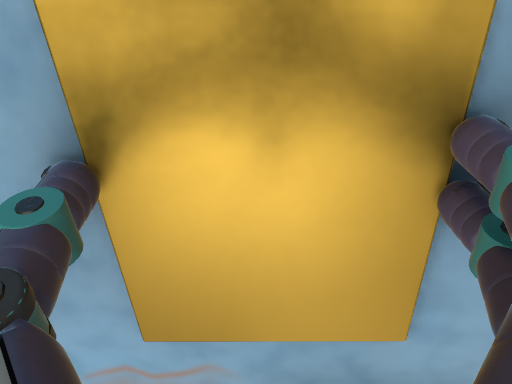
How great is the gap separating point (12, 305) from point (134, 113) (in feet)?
0.176

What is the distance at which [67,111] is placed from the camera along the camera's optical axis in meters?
0.113

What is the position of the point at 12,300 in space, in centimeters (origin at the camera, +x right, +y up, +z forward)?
(-4.3, -1.9, 7.6)

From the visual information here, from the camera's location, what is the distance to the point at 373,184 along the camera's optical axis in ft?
0.394

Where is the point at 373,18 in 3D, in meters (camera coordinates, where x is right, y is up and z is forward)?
(0.026, 0.038, 0.094)

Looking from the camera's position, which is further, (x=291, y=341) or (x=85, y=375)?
(x=85, y=375)

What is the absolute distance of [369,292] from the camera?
146 mm

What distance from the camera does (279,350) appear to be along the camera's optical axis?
0.172 metres

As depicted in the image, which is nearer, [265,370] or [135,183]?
[135,183]

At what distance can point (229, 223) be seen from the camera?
13.0 centimetres

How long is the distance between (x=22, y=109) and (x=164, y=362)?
116 mm

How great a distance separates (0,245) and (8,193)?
1.85 inches

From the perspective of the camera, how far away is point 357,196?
0.123 m

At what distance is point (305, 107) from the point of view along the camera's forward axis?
0.351 ft

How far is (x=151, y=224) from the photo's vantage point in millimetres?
131

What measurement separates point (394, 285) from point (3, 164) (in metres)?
0.126

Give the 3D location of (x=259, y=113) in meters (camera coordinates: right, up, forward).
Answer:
(0.001, 0.020, 0.108)

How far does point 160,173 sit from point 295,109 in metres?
0.041

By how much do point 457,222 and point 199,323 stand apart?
0.096 m

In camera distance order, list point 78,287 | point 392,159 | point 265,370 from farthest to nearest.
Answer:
point 265,370 → point 78,287 → point 392,159

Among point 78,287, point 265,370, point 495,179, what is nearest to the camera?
point 495,179

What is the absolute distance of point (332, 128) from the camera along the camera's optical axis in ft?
0.361
